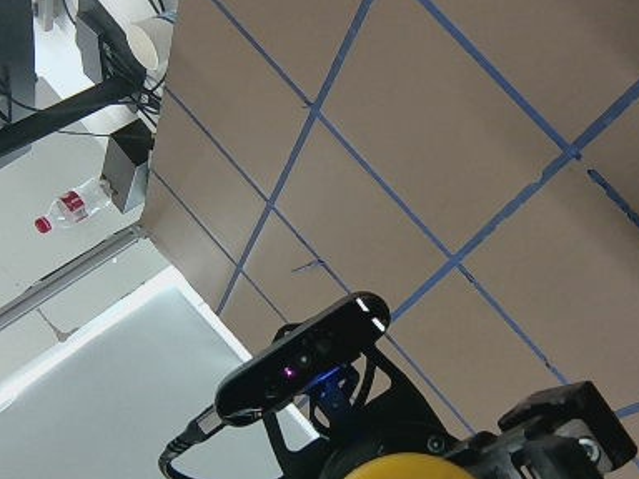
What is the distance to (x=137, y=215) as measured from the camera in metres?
1.623

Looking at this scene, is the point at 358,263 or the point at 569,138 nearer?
the point at 569,138

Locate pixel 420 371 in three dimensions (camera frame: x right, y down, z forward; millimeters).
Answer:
(140, 184, 1071)

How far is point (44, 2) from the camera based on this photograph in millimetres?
1461

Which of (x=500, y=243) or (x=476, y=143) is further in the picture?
(x=500, y=243)

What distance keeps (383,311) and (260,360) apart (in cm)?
6.0

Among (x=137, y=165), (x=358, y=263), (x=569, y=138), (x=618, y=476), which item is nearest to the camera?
(x=569, y=138)

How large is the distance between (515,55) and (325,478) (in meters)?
0.461

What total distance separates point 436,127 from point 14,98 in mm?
843

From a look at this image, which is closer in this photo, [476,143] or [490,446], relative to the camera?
[490,446]

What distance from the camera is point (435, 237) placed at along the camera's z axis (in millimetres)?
877

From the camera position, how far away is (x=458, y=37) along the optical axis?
691 millimetres

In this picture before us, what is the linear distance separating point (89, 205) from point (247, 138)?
2.082ft

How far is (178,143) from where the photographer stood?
122.4 cm

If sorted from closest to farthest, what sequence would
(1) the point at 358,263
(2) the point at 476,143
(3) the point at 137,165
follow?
(2) the point at 476,143 < (1) the point at 358,263 < (3) the point at 137,165

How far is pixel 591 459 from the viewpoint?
0.238 meters

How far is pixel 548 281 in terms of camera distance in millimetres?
782

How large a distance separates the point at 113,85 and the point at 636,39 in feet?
3.205

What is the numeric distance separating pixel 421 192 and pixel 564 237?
0.178 metres

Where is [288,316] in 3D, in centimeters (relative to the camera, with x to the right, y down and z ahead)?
(-5.1, 12.9, 128.6)

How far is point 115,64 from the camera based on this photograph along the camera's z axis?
134.8cm

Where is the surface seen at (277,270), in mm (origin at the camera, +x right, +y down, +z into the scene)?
(-66, 48, 1218)

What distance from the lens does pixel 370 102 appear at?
83.0 cm
